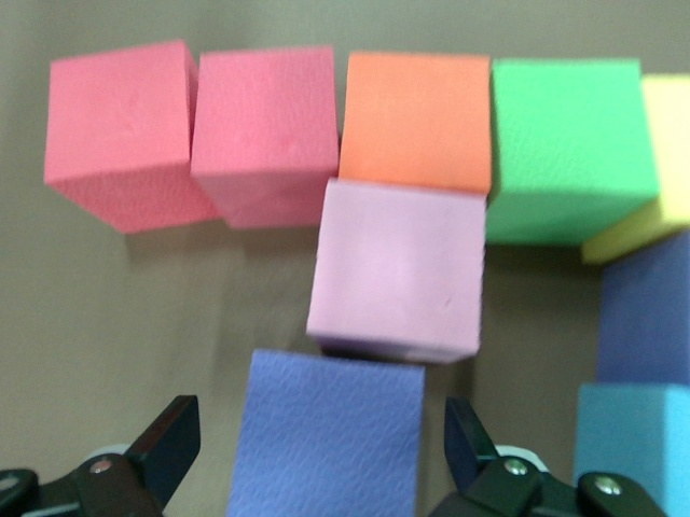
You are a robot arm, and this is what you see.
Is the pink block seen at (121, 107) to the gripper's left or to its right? Left
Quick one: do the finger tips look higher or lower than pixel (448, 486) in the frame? Higher
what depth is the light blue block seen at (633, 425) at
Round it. 15 cm
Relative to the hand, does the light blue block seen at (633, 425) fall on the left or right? Right
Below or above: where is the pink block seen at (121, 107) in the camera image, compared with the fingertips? Above
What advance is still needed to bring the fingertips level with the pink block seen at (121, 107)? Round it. 2 cm
